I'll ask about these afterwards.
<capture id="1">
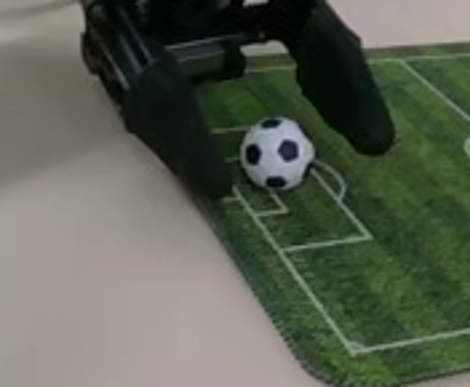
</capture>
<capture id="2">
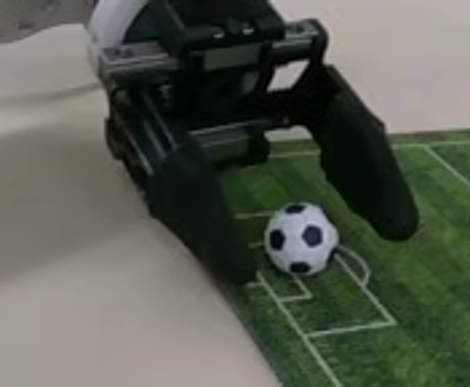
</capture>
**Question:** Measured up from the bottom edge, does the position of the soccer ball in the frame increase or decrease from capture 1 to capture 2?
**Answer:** decrease

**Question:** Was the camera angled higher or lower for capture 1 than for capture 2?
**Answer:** lower

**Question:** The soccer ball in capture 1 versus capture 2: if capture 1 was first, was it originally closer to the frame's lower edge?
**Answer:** no

